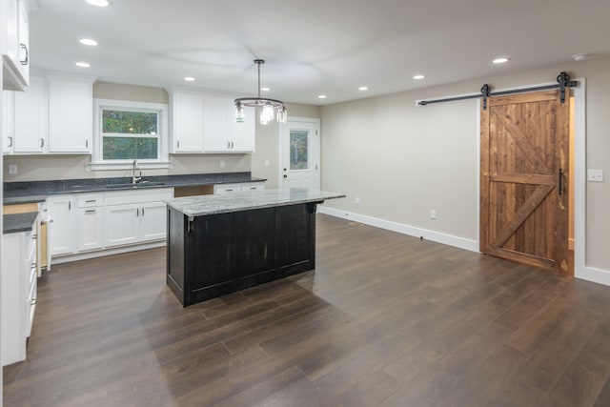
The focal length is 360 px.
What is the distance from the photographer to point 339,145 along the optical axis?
24.2 feet

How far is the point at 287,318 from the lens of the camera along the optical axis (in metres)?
3.02

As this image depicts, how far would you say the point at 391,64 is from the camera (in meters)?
4.11

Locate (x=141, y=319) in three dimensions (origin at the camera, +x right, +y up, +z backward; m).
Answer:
(-1.36, -0.97, -2.98)

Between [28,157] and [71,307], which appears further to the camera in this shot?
[28,157]

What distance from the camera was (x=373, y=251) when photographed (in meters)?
5.02

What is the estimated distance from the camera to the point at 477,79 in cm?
484

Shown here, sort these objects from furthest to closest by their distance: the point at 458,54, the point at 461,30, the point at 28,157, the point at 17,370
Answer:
the point at 28,157, the point at 458,54, the point at 461,30, the point at 17,370

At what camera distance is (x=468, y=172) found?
5090mm

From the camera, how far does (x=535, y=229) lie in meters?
4.43

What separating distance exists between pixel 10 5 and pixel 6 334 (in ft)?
6.45

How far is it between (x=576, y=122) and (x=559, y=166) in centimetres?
50

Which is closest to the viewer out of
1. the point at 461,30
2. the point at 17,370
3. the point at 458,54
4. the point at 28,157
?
the point at 17,370

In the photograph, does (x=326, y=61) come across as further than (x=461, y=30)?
Yes

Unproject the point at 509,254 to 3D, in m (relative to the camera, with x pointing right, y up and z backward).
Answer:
(2.66, -0.66, -4.67)

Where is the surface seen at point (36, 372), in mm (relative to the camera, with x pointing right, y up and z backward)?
(-1697, -1067, -2268)

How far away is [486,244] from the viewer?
4.91 meters

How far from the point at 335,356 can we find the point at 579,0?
9.68 feet

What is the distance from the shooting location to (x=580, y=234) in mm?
4027

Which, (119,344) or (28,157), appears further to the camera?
(28,157)

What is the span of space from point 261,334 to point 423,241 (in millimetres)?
3562

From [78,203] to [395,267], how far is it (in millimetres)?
4010

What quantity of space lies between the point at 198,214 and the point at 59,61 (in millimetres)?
2788
